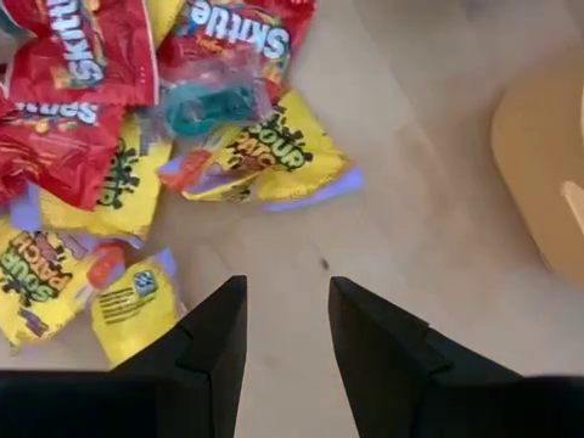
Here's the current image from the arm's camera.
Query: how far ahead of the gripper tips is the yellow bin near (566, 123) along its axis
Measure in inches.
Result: 1.9 in
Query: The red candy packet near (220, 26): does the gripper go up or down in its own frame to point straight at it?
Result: up
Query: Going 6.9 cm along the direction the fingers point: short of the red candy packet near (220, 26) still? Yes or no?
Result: yes
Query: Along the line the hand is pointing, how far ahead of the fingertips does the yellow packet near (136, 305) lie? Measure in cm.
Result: 7.2 cm
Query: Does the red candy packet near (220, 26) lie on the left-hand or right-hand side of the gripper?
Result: left
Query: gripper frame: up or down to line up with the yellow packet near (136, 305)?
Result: down
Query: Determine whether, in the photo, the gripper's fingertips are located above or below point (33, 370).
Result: above
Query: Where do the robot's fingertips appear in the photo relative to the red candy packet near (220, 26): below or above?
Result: below
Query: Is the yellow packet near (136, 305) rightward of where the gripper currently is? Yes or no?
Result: no
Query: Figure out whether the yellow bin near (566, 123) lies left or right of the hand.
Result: right
